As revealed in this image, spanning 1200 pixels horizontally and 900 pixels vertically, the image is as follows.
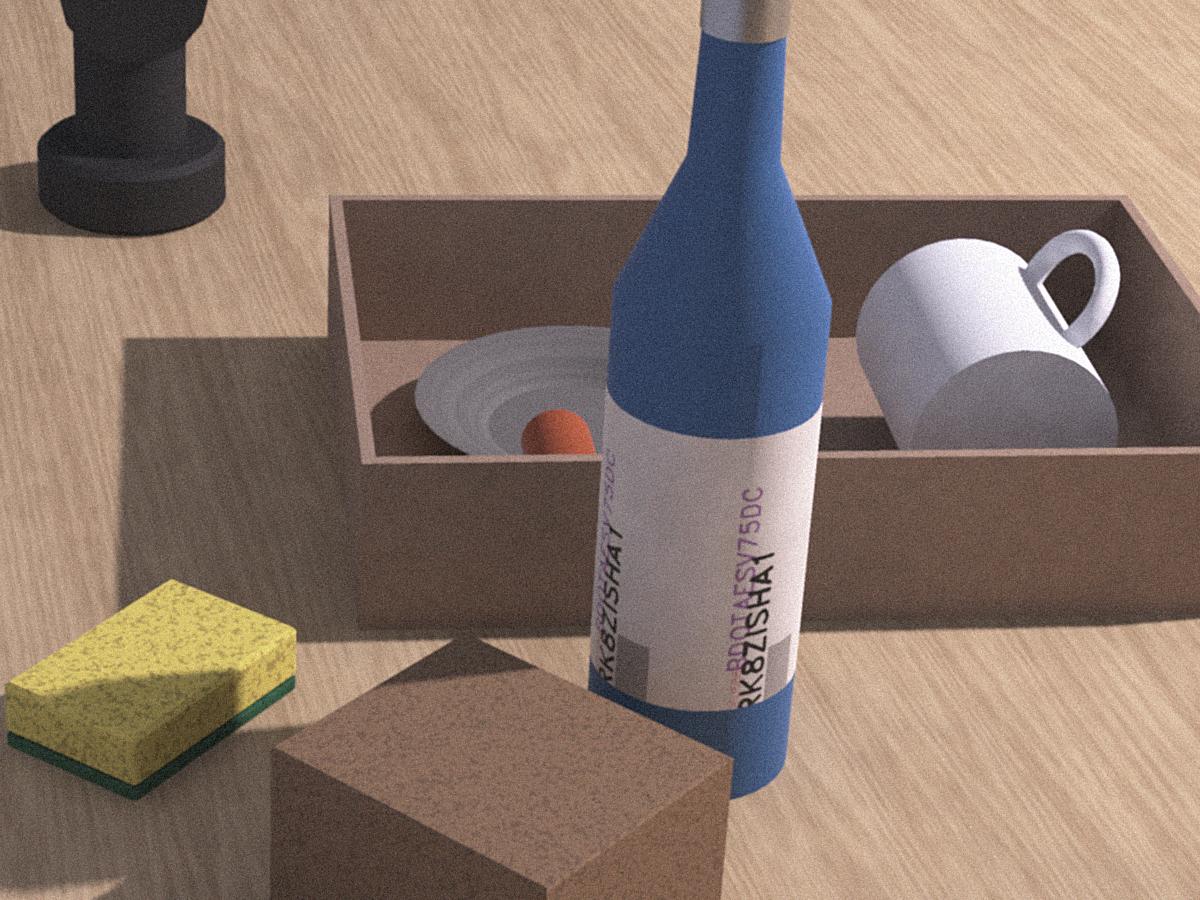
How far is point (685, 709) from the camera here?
1.061m

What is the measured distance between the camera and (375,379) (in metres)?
1.361

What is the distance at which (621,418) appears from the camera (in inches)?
40.44

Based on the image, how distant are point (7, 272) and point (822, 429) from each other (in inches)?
16.18

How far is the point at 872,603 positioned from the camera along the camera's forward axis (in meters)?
1.198

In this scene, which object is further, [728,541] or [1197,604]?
[1197,604]

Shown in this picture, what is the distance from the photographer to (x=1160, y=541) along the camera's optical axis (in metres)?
1.202

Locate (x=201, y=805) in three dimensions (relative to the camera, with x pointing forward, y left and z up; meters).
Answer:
(1.062, 0.143, -0.127)

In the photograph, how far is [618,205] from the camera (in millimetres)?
1380

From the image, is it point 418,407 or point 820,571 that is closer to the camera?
point 820,571

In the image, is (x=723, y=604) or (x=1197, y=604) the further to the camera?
(x=1197, y=604)

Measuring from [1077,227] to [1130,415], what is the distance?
10.2 centimetres

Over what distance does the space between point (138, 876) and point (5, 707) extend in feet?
0.392

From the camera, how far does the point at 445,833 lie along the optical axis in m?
0.941

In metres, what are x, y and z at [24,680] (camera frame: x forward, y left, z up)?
(1.077, 0.209, -0.084)

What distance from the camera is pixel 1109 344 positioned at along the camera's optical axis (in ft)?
4.690

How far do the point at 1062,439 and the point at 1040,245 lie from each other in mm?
199

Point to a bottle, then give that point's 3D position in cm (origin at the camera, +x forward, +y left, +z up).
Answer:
[714, 421], at (100.7, -3.9, 1.0)

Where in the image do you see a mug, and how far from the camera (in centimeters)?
(987, 349), 122.5 centimeters
